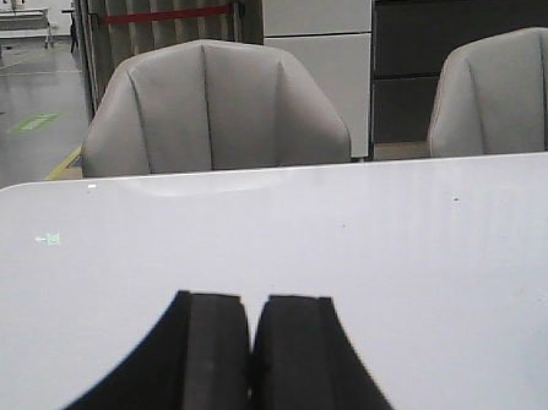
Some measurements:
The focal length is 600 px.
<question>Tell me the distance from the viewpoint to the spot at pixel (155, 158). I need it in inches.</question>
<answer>The camera is 45in from the spot at pixel (155, 158).</answer>
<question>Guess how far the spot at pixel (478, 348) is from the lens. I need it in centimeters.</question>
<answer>I'd say 46cm.</answer>
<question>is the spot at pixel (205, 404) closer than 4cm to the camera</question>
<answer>No.</answer>
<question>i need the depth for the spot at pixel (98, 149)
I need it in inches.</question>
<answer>Around 42in.</answer>
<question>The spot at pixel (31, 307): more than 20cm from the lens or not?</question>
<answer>Yes.</answer>
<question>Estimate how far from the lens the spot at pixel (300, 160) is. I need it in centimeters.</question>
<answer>Its depth is about 115cm.</answer>
